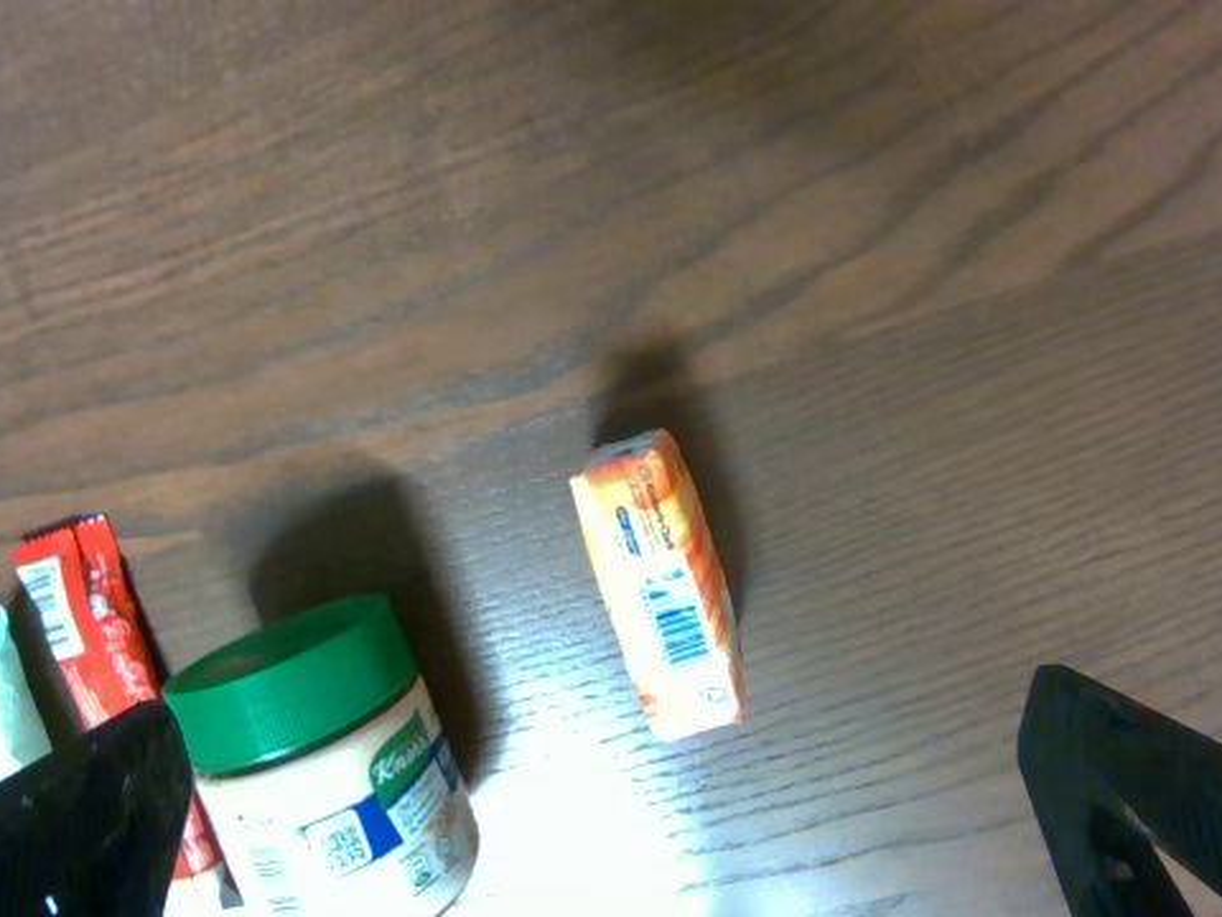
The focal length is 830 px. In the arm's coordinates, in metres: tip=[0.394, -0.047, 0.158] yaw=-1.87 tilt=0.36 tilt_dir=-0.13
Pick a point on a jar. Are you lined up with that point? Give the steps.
Jar: at (327, 778)
Going straight down, the gripper lands at: (612, 560)
Error right in the picture ≈ -0.072 m
Error up in the picture ≈ -0.056 m
Picture right, in the arm's axes = (cos(yaw), sin(yaw)) = (cos(-1.87), sin(-1.87)) = (-0.295, -0.956)
Picture up, in the arm's axes = (-sin(yaw), cos(yaw)) = (0.956, -0.295)
Move = error right · picture right + error up · picture up = -0.072 · (-0.295, -0.956) + (-0.056) · (0.956, -0.295) = (-0.032, 0.085) m
New position = tip + move = (0.394, -0.047) + (-0.032, 0.085) = (0.362, 0.038) m
Distance to move = √((-0.032)² + 0.085²) = 0.091 m
Lined up (within 0.02 m)? 0.091 ≥ 0.02, so no
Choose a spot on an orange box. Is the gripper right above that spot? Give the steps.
Orange box: at (645, 526)
Going straight down, the gripper lands at: (612, 560)
Error right in the picture ≈ 0.007 m
Error up in the picture ≈ 0.010 m
Picture right, in the arm's axes = (cos(yaw), sin(yaw)) = (cos(-1.87), sin(-1.87)) = (-0.295, -0.956)
Picture up, in the arm's axes = (-sin(yaw), cos(yaw)) = (0.956, -0.295)
Move = error right · picture right + error up · picture up = 0.007 · (-0.295, -0.956) + 0.010 · (0.956, -0.295) = (0.007, -0.010) m
New position = tip + move = (0.394, -0.047) + (0.007, -0.010) = (0.401, -0.057) m
Distance to move = √(0.007² + (-0.010)²) = 0.012 m
Lined up (within 0.02 m)? 0.012 < 0.02, so yes
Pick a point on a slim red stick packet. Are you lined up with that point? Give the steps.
Slim red stick packet: at (67, 559)
Going straight down, the gripper lands at: (612, 560)
Error right in the picture ≈ -0.180 m
Error up in the picture ≈ -0.013 m
Picture right, in the arm's axes = (cos(yaw), sin(yaw)) = (cos(-1.87), sin(-1.87)) = (-0.295, -0.956)
Picture up, in the arm's axes = (-sin(yaw), cos(yaw)) = (0.956, -0.295)
Move = error right · picture right + error up · picture up = -0.180 · (-0.295, -0.956) + (-0.013) · (0.956, -0.295) = (0.041, 0.176) m
New position = tip + move = (0.394, -0.047) + (0.041, 0.176) = (0.435, 0.129) m
Distance to move = √(0.041² + 0.176²) = 0.181 m
Lined up (within 0.02 m)? 0.181 ≥ 0.02, so no
